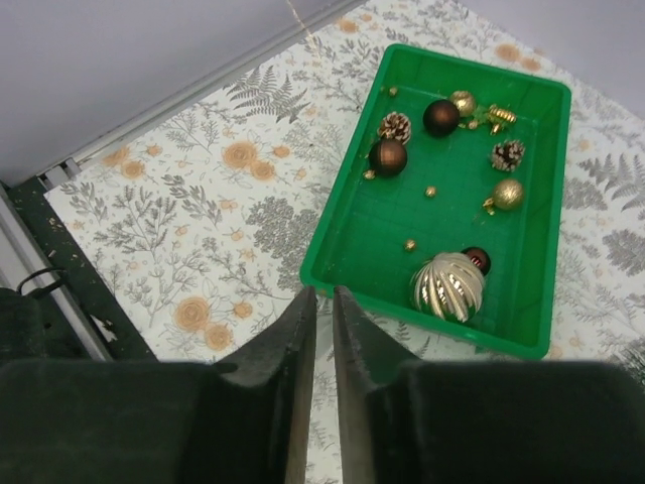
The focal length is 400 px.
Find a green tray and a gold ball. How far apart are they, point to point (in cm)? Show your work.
Green tray: at (357, 252), depth ≈ 46.9 cm
Gold ball: at (507, 196), depth ≈ 46.9 cm
Gap across the image ≈ 19.2 cm
Depth gap = 46.9 − 46.9 = 0.0 cm
Distance = √(gap across the image² + depth gap²) = √(19.2² + 0.0²) = 19.2 cm
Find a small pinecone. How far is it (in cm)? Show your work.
Position in the image: (395, 126)
Opposite edges: (380, 122), (411, 131)
Size in pixels = √((411 − 380)² + (131 − 122)²) = 32 px
Physical size ≈ 4.0 cm
Depth = focal length × physical size ÷ size in pixels = 400 × 4.0 ÷ 32 = 50.0 cm
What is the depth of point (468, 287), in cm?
38.0
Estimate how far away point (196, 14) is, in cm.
56.5
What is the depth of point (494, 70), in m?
0.517
